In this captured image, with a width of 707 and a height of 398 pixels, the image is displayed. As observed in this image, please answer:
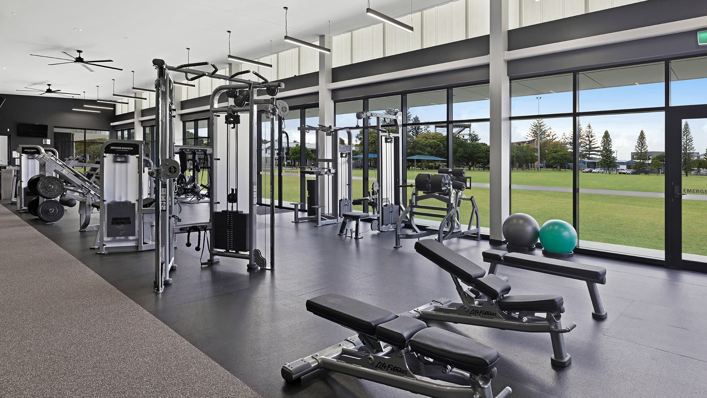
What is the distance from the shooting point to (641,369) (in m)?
2.46

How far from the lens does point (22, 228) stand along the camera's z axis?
7.49m

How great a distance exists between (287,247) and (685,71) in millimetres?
5427

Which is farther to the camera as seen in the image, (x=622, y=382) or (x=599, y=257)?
(x=599, y=257)

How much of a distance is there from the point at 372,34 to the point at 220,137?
14.8ft

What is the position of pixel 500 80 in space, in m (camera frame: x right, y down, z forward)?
(2.13, -1.72, 6.11)

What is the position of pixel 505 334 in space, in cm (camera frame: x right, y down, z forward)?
(107, 96, 296)

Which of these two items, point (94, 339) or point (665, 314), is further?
point (665, 314)

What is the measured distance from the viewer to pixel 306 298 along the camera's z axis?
12.3ft

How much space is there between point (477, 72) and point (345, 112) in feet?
11.5

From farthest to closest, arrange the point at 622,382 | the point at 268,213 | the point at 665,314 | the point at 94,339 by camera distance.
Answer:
the point at 268,213
the point at 665,314
the point at 94,339
the point at 622,382

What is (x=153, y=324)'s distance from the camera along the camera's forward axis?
123 inches

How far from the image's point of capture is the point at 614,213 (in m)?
14.6

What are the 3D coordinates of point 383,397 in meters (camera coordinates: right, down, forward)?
(0.15, 1.02, 2.16)

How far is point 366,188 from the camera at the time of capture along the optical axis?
8914mm

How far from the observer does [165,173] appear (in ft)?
12.6

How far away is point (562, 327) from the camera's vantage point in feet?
9.72

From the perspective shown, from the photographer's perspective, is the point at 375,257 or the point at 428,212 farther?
the point at 428,212

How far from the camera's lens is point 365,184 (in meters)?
8.88

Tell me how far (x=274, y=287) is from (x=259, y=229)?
3.51 m

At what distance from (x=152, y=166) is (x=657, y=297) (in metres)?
6.98

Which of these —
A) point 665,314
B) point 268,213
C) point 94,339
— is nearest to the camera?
point 94,339

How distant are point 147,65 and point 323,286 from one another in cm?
1015
